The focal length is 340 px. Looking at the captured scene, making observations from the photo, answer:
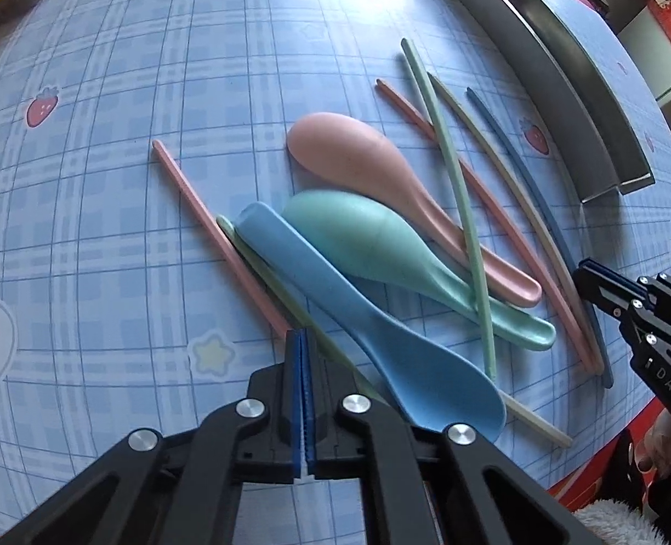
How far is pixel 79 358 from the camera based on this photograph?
113 mm

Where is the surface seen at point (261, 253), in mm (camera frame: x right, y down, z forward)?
(-30, -8, 133)

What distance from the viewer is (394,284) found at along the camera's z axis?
0.475 ft

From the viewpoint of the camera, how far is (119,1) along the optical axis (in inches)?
5.78

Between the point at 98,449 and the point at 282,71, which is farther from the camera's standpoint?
the point at 282,71

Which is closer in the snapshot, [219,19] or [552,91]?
[219,19]

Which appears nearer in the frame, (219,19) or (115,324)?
(115,324)

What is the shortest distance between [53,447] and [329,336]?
5.66 inches

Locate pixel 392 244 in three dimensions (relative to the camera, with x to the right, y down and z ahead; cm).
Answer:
(2.3, -1.1, 13.6)

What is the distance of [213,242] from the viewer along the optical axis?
136 mm

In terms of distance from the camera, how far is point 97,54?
137 mm

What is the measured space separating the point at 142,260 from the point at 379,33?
0.200 metres

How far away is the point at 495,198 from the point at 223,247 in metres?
0.143

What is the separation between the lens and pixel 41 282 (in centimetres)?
11.3

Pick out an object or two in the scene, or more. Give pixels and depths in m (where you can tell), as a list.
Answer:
- green chopstick (227, 228): 0.137 m
- steel tray (564, 72)
- blue spoon (351, 313): 0.127 m

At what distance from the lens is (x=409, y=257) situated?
13.9cm

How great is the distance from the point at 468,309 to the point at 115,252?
16.2 centimetres

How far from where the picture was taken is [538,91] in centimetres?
19.6
